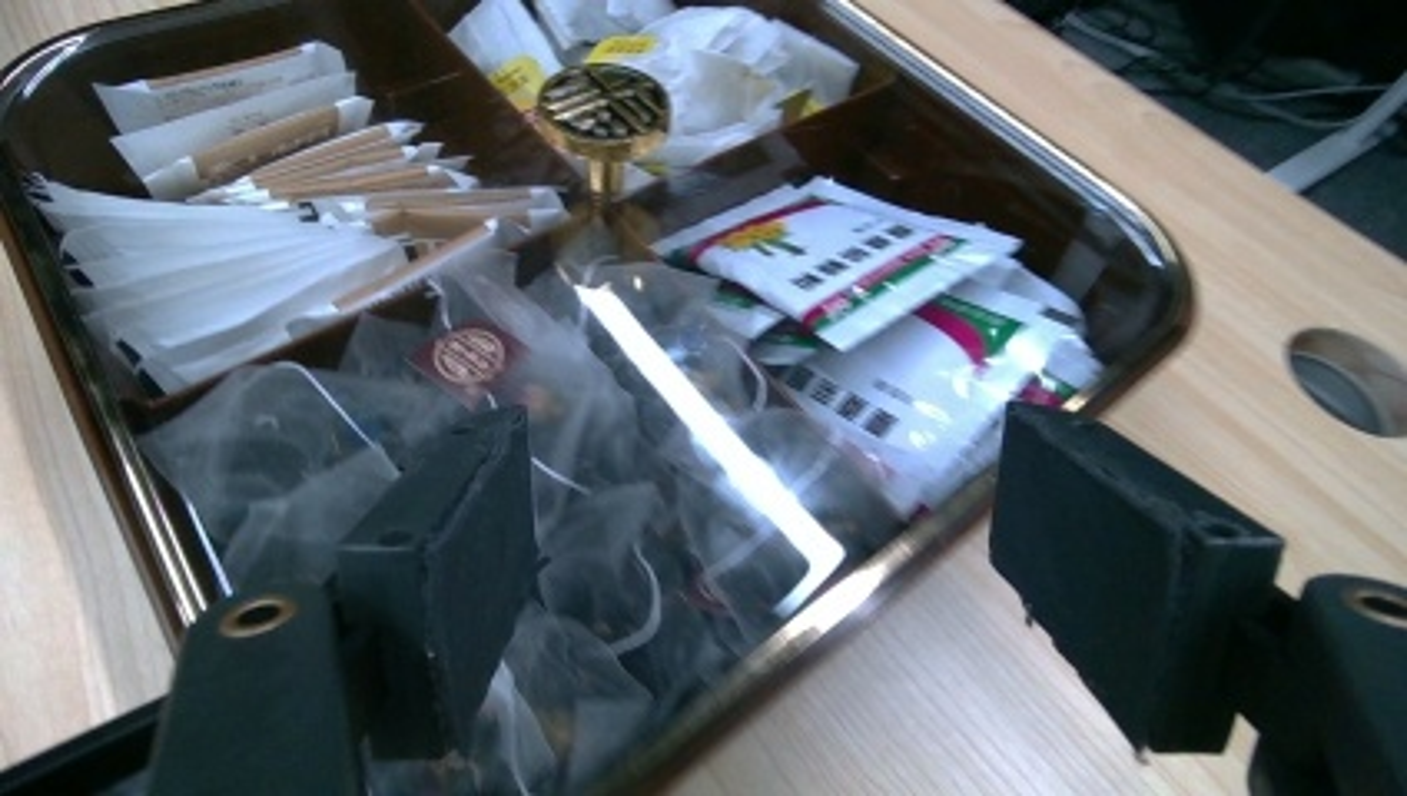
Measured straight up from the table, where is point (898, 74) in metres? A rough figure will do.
It's 0.05 m up.
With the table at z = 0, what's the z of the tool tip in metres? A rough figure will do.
The drop is 0.10 m.
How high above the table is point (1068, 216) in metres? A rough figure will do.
It's 0.05 m up.
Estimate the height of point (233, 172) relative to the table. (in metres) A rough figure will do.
It's 0.04 m up.
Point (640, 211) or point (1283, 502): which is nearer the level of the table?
It's point (1283, 502).
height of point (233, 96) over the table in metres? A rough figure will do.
It's 0.04 m up.
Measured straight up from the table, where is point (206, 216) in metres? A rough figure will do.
Its height is 0.05 m.
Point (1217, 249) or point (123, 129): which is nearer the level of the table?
It's point (1217, 249).
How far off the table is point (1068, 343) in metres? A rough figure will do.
Its height is 0.06 m.
